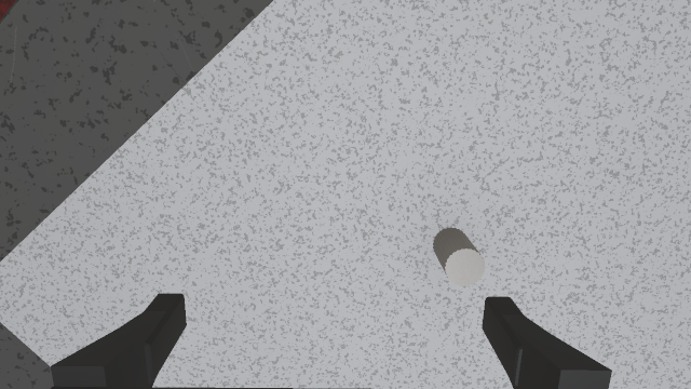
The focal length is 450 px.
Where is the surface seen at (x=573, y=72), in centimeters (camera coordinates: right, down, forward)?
(9.8, -5.2, 19.3)

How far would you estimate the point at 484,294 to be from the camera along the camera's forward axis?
0.711ft

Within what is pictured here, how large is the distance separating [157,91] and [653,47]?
0.213 metres

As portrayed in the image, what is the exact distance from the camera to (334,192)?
0.206 metres

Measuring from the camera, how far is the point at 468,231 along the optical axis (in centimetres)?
21.0

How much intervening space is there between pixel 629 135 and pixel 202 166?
0.625 feet

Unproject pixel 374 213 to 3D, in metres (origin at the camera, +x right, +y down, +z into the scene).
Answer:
(0.013, 0.009, 0.208)

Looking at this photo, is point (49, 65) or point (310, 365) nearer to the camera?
point (49, 65)

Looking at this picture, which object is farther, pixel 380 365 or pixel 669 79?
pixel 380 365

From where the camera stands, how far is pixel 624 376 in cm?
22.6

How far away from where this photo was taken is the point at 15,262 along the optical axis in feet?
0.708

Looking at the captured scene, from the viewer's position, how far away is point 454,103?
0.196m

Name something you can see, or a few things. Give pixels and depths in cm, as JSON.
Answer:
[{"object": "cap", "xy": [458, 256], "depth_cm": 18.3}]

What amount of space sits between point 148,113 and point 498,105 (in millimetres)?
154

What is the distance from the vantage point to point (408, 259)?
213 millimetres

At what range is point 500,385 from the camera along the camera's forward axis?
0.749 feet

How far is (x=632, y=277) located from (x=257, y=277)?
0.584 feet
